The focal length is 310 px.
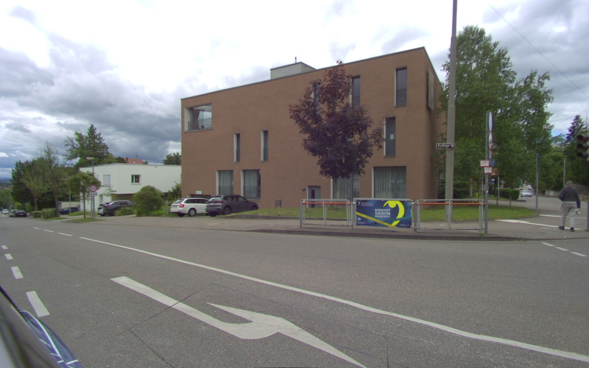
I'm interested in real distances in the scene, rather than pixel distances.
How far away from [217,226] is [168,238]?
174 inches

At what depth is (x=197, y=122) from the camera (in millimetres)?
32005

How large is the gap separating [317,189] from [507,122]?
12780 millimetres

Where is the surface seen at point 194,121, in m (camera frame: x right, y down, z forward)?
(-9.98, -6.18, 31.83)

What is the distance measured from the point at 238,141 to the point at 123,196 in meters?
33.3

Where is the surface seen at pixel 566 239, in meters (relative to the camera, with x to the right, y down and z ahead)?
(7.84, 1.57, 8.69)

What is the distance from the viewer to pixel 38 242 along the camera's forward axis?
12.1 metres

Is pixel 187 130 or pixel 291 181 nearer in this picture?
pixel 291 181

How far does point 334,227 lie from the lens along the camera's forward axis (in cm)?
1169

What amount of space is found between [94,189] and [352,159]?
23.2m

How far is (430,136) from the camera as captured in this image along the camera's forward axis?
2164cm

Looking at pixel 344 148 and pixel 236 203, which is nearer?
pixel 344 148

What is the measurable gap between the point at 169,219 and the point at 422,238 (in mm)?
19102

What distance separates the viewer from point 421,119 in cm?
1920

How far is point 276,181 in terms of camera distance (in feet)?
82.8

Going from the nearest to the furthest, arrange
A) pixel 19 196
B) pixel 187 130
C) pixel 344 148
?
pixel 344 148 → pixel 187 130 → pixel 19 196

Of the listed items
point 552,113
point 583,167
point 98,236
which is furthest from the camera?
point 583,167

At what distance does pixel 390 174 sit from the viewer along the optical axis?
68.5 feet

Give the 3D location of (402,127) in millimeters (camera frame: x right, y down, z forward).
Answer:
(7283, -3474, 19827)

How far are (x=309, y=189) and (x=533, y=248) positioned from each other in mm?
16773

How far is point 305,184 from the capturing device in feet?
77.6

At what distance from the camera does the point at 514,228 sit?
34.4 ft

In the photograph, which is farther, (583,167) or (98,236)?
(583,167)
